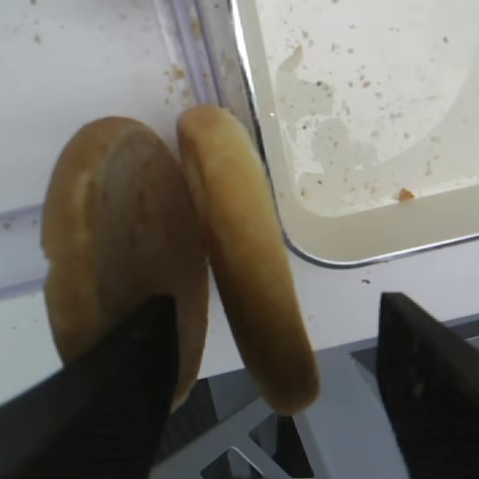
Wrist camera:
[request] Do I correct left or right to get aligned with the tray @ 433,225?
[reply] right
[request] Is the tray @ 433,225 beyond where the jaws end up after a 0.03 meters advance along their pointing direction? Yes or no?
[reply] yes
